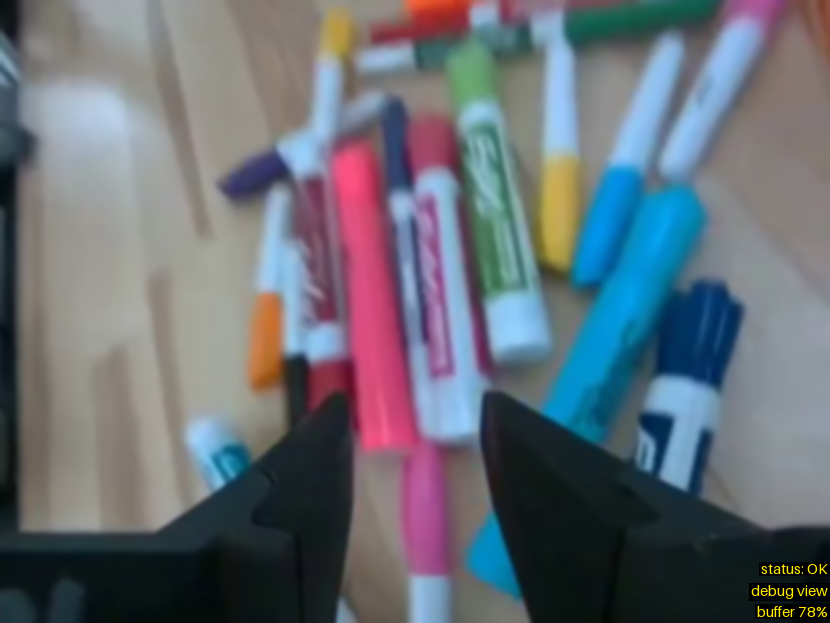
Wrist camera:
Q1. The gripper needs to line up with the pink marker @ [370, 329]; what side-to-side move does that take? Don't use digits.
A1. Left by eight millimetres.

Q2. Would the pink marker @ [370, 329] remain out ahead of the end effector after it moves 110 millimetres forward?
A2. No.

